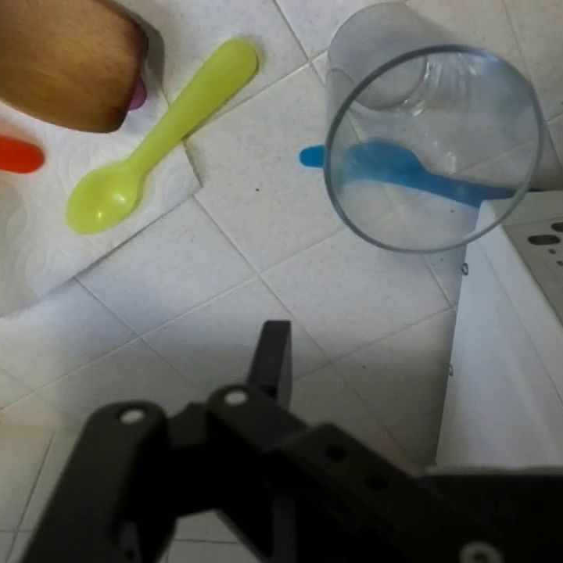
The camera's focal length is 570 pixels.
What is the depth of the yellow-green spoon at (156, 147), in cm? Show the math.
True size ~ 15.8 cm
Endpoints: (72, 228), (255, 53)
Size in the image = sqrt((255 - 72)**2 + (228 - 53)**2) = 253 px
Depth = focal length * true size / size in the image = 570 * 15.8 / 253 = 35.6 cm
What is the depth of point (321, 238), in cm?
40.0
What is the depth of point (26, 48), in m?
0.288
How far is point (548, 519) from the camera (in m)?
0.086
